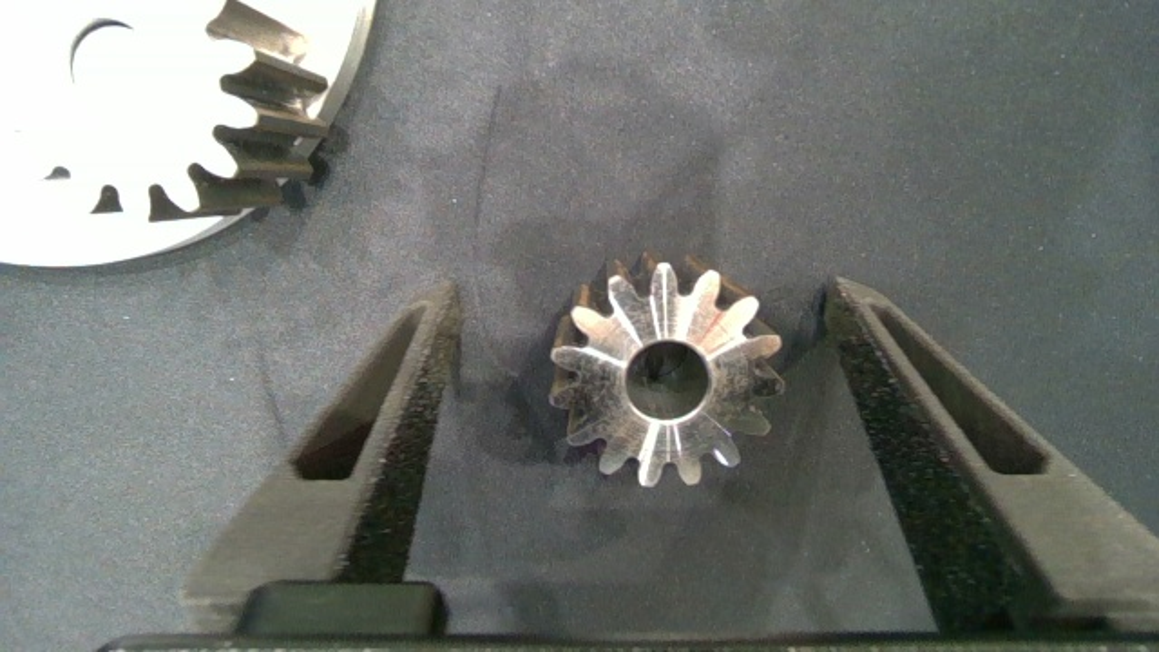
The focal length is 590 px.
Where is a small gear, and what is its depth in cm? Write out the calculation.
Position in the image: (665, 377)
Edge pixels: (667, 263), (667, 462)
Size in pixels = 462 − 263 = 199 px
Real size ≈ 3.6 cm
Distance from the camera = focal length × real size / size in pixels = 590 × 3.6 / 199 = 10.7 cm
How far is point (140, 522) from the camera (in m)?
0.142
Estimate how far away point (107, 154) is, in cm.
8.6
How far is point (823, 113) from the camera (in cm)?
11.8
